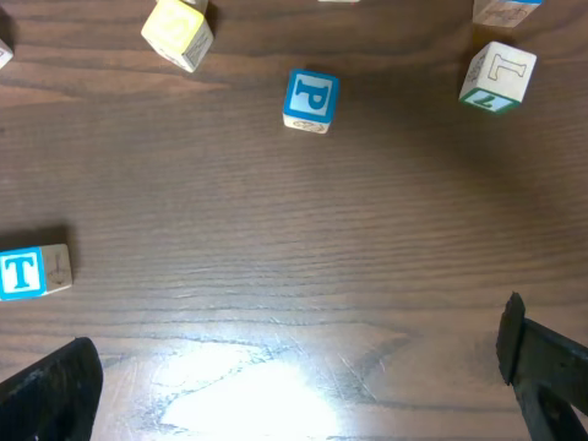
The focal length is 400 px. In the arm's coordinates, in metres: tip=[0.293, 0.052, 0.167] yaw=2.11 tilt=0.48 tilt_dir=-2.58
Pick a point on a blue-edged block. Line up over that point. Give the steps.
Blue-edged block: at (20, 262)
Going straight down, the gripper lands at: (296, 283)
Offset right in the picture ~ -0.171 m
Offset up in the picture ~ 0.015 m
Picture right, in the arm's axes = (cos(yaw), sin(yaw)) = (cos(2.11), sin(2.11)) = (-0.513, 0.858)
Picture up, in the arm's axes = (-sin(yaw), cos(yaw)) = (-0.858, -0.513)
Move = offset right * picture right + offset up * picture up = -0.171 * (-0.513, 0.858) + 0.015 * (-0.858, -0.513) = (0.075, -0.154) m
New position = tip + move = (0.293, 0.052) + (0.075, -0.154) = (0.368, -0.102) m
Distance to move = sqrt(0.075**2 + (-0.154)**2) = 0.171 m
Lined up before moving (within 0.02 m)? 0.171 >= 0.02, so no
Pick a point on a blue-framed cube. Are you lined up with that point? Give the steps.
Blue-framed cube: at (314, 87)
Going straight down, the gripper lands at: (296, 283)
Offset right in the picture ~ 0.011 m
Offset up in the picture ~ 0.123 m
Picture right, in the arm's axes = (cos(yaw), sin(yaw)) = (cos(2.11), sin(2.11)) = (-0.513, 0.858)
Picture up, in the arm's axes = (-sin(yaw), cos(yaw)) = (-0.858, -0.513)
Move = offset right * picture right + offset up * picture up = 0.011 * (-0.513, 0.858) + 0.123 * (-0.858, -0.513) = (-0.111, -0.054) m
New position = tip + move = (0.293, 0.052) + (-0.111, -0.054) = (0.182, -0.002) m
Distance to move = sqrt((-0.111)**2 + (-0.054)**2) = 0.123 m
Lined up (within 0.02 m)? 0.123 >= 0.02, so no
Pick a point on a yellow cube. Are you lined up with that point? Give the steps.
Yellow cube: at (175, 31)
Going straight down, the gripper lands at: (296, 283)
Offset right in the picture ~ -0.075 m
Offset up in the picture ~ 0.158 m
Picture right, in the arm's axes = (cos(yaw), sin(yaw)) = (cos(2.11), sin(2.11)) = (-0.513, 0.858)
Picture up, in the arm's axes = (-sin(yaw), cos(yaw)) = (-0.858, -0.513)
Move = offset right * picture right + offset up * picture up = -0.075 * (-0.513, 0.858) + 0.158 * (-0.858, -0.513) = (-0.097, -0.145) m
New position = tip + move = (0.293, 0.052) + (-0.097, -0.145) = (0.196, -0.093) m
Distance to move = sqrt((-0.097)**2 + (-0.145)**2) = 0.174 m
Lined up (within 0.02 m)? 0.174 >= 0.02, so no
